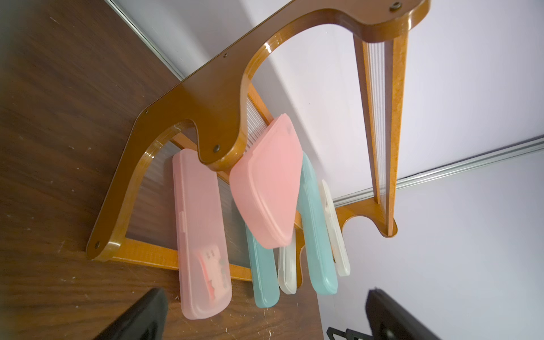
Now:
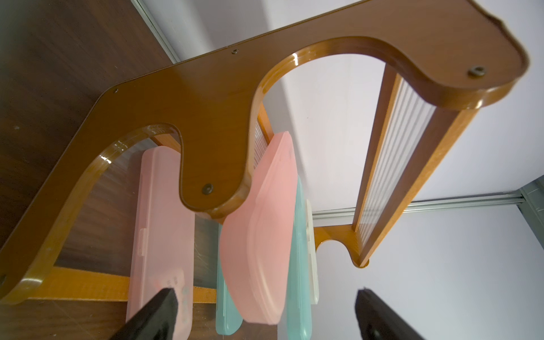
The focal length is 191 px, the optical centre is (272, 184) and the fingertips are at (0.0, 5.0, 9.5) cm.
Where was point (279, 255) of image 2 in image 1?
[283, 198]
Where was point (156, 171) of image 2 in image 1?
[184, 168]
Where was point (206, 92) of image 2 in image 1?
[207, 89]
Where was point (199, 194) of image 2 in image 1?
[211, 153]
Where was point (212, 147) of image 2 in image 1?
[216, 122]
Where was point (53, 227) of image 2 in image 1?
[122, 205]
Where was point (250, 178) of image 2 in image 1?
[244, 134]
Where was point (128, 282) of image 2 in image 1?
[177, 254]
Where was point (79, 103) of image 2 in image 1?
[123, 127]
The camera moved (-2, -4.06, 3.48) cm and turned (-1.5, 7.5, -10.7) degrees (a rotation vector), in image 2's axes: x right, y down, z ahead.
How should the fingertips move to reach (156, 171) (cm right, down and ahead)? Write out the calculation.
Match in image 1: (184, 168)
Lens distortion: small
Without the rotation = (184, 168) rotated by (1.5, -7.5, 10.7) degrees = (157, 142)
Shift in y = 142 - 171 = -29 px
Pixels from centre = 142 - 184 = -42 px
Depth = (focal length * move down - pixels from centre * move ahead) / shift = (191 * (-4.06) - (-42) * 3.48) / (-29) = (-775.46 - (-146.16)) / (-29) = -629.3 / (-29) = 21.7 cm
Right of the camera = (x - centre x) * depth / focal length = (156 - 272) * 21.7 / 191 = -13.2 cm
Down from the camera = (y - centre y) * depth / focal length = (171 - 184) * 21.7 / 191 = -1.5 cm
Offset = (right, down, depth) - fingertips = (-13.2, -1.5, 21.7) - (0.0, 5.0, 9.5) = (-13.2, -6.5, 12.2) cm
Between the fingers? no
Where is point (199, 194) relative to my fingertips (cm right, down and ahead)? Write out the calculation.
Match in image 1: (211, 153)
Lens distortion: small
Without the rotation = (211, 153) rotated by (1.5, -7.5, 10.7) degrees = (190, 132)
Shift in y = 132 - 194 = -62 px
Pixels from centre = 132 - 184 = -52 px
Depth = (focal length * move down - pixels from centre * move ahead) / shift = (191 * (-4.06) - (-52) * 3.48) / (-62) = (-775.46 - (-180.96)) / (-62) = -594.5 / (-62) = 9.6 cm
Right of the camera = (x - centre x) * depth / focal length = (199 - 272) * 9.6 / 191 = -3.7 cm
Down from the camera = (y - centre y) * depth / focal length = (194 - 184) * 9.6 / 191 = 0.5 cm
Offset = (right, down, depth) - fingertips = (-3.7, 0.5, 9.6) - (0.0, 5.0, 9.5) = (-3.7, -4.5, 0.1) cm
Between the fingers? no
